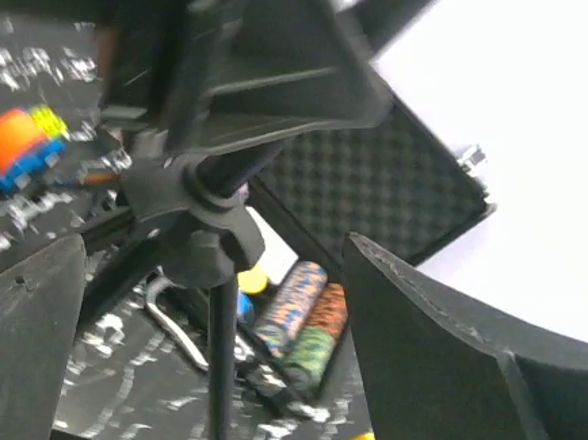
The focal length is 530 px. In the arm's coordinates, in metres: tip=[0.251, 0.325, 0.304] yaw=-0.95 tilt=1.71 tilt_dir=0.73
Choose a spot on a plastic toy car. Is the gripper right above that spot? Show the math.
Plastic toy car: pixel (10, 149)
Where the gripper would land: below the picture
Offset right in the picture: about -0.045 m
Offset up in the picture: about 0.273 m
Picture right, in the arm's axes = (cos(yaw), sin(yaw)) = (cos(-0.95), sin(-0.95)) = (0.582, -0.813)
Picture up, in the arm's axes = (-sin(yaw), cos(yaw)) = (0.813, 0.582)
Move = offset right * picture right + offset up * picture up = -0.045 * (0.582, -0.813) + 0.273 * (0.813, 0.582) = (0.196, 0.195) m
New position = tip + move = (0.251, 0.325) + (0.196, 0.195) = (0.447, 0.520) m
Length of the move = sqrt(0.196^2 + 0.195^2) = 0.276 m
Lined up (within 0.02 m)? 0.276 >= 0.02, so no
